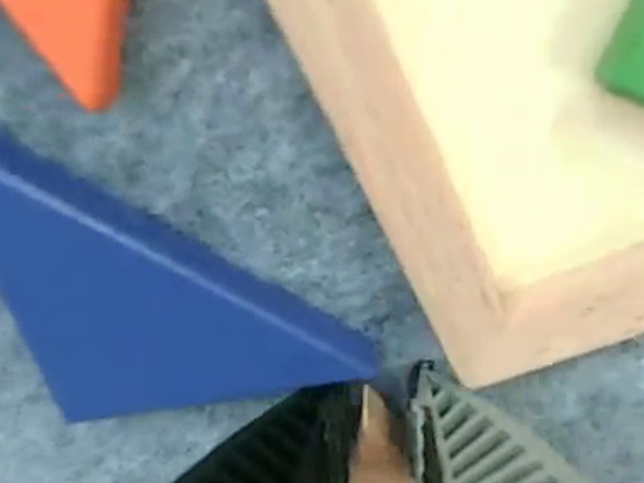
Question: Depth-wise, which is further back, the point at [168, 446] or the point at [48, 11]? Return JSON.
Answer: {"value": "point at [168, 446]"}

Question: Could you tell me how far apart the dark blue triangle near [138, 302] and the square wooden tray near [483, 309] really are? (Unit: cm) Return JSON.
Answer: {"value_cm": 4.5}

Question: For this image, determine the depth of the dark blue triangle near [138, 302]. (Unit: cm) Return JSON.
Answer: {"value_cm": 10.2}

